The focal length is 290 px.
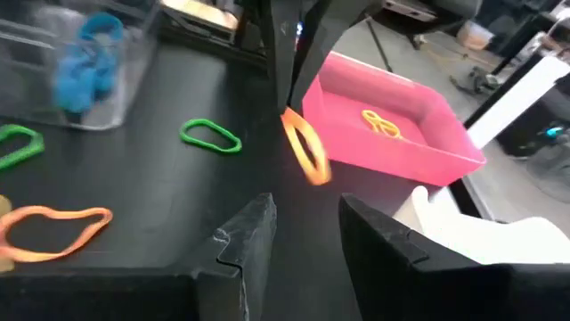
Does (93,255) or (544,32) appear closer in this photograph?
(93,255)

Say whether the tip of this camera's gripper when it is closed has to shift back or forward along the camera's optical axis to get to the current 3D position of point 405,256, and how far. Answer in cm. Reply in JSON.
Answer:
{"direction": "back", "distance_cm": 4.6}

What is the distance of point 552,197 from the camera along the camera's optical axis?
2385mm

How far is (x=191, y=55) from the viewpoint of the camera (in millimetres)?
446

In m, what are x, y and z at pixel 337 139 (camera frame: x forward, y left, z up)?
(0.362, -0.067, 0.024)

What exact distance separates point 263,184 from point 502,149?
3202mm

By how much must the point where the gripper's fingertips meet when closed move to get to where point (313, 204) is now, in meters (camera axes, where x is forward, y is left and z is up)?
(0.219, -0.022, -0.034)

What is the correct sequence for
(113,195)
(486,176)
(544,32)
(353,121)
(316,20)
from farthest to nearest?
(544,32)
(486,176)
(353,121)
(113,195)
(316,20)

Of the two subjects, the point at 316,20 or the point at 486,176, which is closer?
the point at 316,20

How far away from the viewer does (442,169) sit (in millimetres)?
405

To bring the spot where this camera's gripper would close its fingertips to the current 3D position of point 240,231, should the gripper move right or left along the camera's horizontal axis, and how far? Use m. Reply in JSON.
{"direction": "left", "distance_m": 0.022}

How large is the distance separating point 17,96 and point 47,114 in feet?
0.084

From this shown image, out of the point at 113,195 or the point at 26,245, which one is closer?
the point at 26,245

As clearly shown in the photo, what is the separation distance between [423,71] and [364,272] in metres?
3.865

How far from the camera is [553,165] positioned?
258.3 cm

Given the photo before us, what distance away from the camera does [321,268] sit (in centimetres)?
27.6

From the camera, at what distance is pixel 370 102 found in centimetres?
53.0

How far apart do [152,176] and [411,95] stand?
0.452 meters

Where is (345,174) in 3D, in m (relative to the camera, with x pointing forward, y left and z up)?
(0.383, -0.081, -0.021)

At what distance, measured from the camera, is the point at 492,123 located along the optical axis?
1.505m

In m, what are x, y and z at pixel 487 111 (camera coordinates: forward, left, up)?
(1.498, -1.066, 0.243)

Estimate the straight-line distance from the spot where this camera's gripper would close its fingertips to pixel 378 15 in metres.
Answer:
0.153

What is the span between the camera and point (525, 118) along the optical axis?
2587 mm

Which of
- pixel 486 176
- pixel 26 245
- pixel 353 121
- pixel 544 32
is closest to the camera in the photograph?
pixel 26 245

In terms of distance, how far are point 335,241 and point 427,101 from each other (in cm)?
35.8

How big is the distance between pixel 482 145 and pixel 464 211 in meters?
1.450

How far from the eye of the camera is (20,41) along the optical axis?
21.2cm
